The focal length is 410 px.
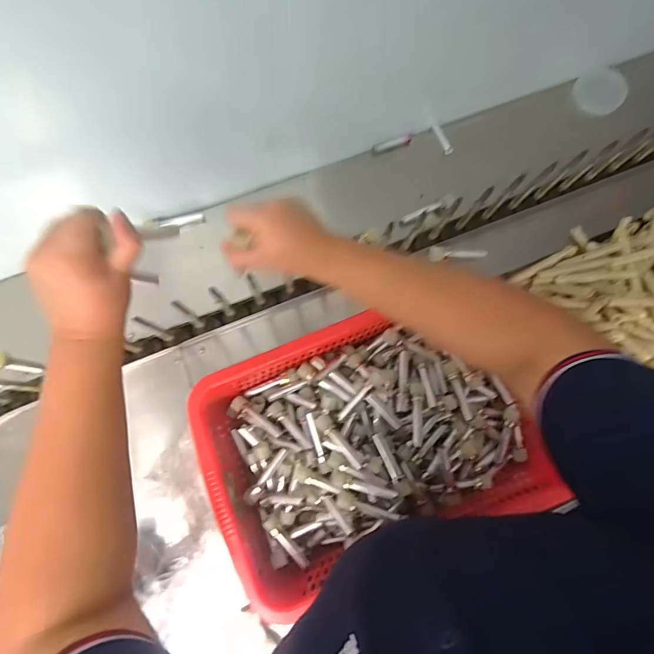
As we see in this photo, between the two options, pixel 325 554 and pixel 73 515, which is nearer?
pixel 73 515

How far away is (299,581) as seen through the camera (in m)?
0.603

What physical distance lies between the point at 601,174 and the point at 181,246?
2.377ft

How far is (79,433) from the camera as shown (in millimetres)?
328

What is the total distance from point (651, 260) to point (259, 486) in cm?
70.9

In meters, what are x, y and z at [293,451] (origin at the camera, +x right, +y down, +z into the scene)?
(-0.053, 0.199, 0.650)

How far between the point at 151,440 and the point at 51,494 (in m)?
0.313

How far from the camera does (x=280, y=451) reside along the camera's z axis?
0.652 meters

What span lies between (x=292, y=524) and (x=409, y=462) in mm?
216

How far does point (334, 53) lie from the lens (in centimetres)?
83.5

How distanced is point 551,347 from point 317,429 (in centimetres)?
37.8

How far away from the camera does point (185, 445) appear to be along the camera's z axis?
0.608 metres

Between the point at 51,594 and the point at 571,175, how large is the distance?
0.813 meters

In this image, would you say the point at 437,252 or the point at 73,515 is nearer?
the point at 73,515

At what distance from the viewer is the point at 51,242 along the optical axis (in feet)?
0.998

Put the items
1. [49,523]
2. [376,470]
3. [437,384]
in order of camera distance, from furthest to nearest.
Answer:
[437,384], [376,470], [49,523]

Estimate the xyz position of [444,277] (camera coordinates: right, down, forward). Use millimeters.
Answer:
(127, -54, 438)

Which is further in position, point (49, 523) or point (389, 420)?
point (389, 420)

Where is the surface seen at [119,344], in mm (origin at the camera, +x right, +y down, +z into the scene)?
(-182, 16, 355)

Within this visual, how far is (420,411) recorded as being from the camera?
635 millimetres

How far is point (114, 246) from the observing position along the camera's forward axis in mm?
322

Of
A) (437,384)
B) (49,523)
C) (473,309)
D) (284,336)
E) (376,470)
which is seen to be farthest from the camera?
(284,336)

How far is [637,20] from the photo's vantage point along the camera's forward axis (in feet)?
3.919
